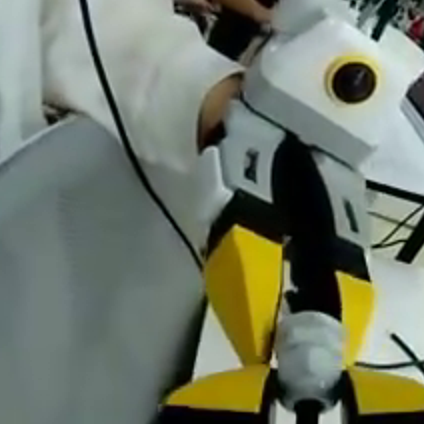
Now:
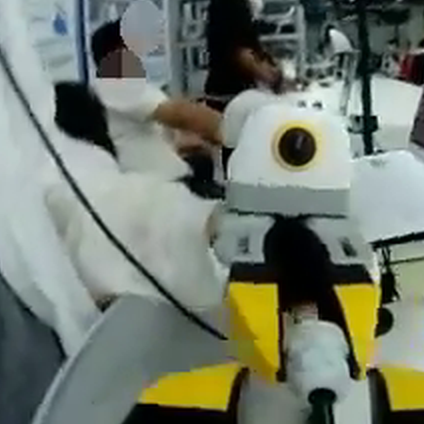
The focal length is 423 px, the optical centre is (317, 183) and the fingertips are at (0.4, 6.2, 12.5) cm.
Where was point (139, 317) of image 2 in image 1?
[85, 143]
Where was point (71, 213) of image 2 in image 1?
[60, 2]
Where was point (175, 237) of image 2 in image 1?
[165, 76]
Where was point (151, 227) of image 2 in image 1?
[141, 53]
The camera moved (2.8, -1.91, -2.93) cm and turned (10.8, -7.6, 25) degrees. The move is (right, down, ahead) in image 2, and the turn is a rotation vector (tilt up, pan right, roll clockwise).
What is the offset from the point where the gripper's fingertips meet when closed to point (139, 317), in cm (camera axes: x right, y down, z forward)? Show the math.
Same point in image 1: (85, 143)
Lens distortion: too large to triangulate
Estimated depth ~ 28.8 cm
Right of the camera ~ -13.5 cm
Down from the camera ~ 10.1 cm
Offset = (right, down, depth) - fingertips = (-13.5, 10.1, 28.8) - (0.4, 6.2, 12.5) = (-13.9, 3.9, 16.3) cm
Between the fingers? no
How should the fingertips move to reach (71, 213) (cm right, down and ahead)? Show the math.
Same point in image 1: (60, 2)
Lens distortion: too large to triangulate
Estimated depth ~ 29.4 cm
Right of the camera ~ -19.5 cm
Down from the camera ~ 2.4 cm
Offset = (right, down, depth) - fingertips = (-19.5, 2.4, 29.4) - (0.4, 6.2, 12.5) = (-19.9, -3.8, 16.9) cm
Between the fingers? no
